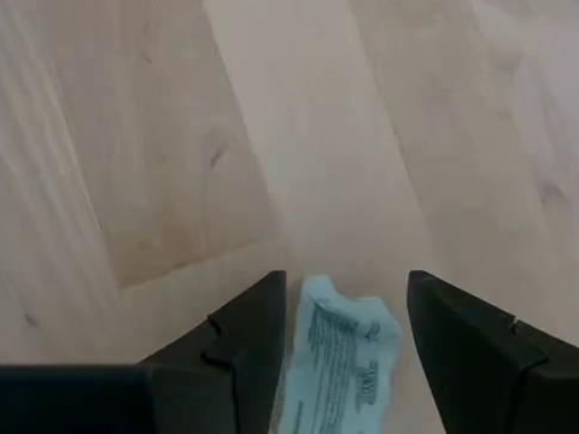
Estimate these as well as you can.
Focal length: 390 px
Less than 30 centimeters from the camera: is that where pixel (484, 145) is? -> yes
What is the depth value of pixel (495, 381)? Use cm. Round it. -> 6 centimeters
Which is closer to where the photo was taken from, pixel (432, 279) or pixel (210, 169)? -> pixel (432, 279)
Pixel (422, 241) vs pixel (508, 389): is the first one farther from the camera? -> yes
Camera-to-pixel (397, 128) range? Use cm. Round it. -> 13 centimeters
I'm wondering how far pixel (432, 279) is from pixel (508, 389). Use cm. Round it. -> 4 centimeters
